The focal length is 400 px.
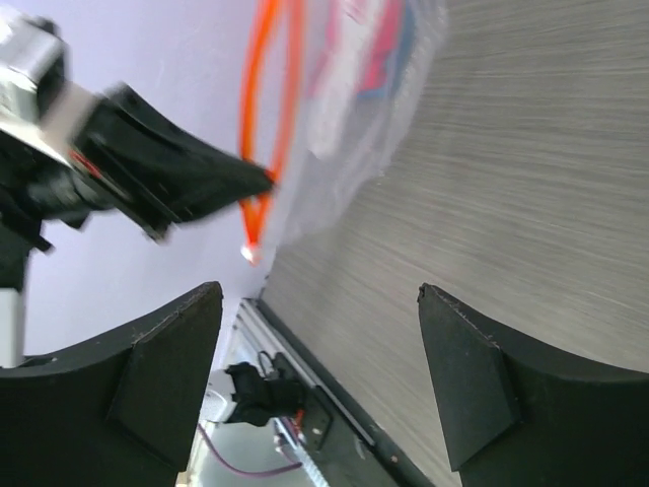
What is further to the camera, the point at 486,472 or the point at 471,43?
the point at 471,43

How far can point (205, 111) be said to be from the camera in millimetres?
753

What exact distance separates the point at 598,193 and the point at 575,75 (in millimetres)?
134

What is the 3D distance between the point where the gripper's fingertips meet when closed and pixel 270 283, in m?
0.723

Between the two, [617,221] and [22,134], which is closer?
[22,134]

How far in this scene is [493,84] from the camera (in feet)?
1.623

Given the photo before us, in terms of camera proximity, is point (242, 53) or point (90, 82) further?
point (242, 53)

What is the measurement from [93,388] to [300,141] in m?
0.830

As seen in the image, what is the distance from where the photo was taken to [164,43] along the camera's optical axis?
26.80 inches

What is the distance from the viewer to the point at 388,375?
55.3 cm

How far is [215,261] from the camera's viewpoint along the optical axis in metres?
0.873

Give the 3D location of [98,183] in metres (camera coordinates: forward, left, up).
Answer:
(0.271, 0.156, 0.041)

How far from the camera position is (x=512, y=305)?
43.1cm

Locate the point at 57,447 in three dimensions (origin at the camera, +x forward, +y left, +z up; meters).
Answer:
(0.062, 0.042, -0.032)

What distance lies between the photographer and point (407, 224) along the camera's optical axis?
0.573 meters

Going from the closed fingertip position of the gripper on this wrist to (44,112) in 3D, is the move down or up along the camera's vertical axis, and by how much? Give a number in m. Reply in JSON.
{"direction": "up", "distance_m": 0.099}

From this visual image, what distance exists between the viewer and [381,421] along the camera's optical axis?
55.0 centimetres

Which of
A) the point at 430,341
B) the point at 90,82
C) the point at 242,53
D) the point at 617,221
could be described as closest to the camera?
the point at 430,341

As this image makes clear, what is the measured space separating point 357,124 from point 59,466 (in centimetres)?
69.4

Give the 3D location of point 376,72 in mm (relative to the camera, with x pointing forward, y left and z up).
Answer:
(642, -82, 276)

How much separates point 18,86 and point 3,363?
0.292 metres

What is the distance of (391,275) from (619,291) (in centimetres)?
28.2

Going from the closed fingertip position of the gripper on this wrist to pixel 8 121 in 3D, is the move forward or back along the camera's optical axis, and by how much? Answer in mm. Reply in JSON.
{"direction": "forward", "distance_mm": 95}

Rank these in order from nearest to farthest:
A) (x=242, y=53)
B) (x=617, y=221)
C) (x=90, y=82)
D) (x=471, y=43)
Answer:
(x=617, y=221) < (x=471, y=43) < (x=90, y=82) < (x=242, y=53)

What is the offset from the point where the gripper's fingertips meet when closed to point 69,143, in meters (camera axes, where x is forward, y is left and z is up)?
(0.105, 0.163, 0.082)

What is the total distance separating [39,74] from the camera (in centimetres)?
22.1

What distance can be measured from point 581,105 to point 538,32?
4.48 inches
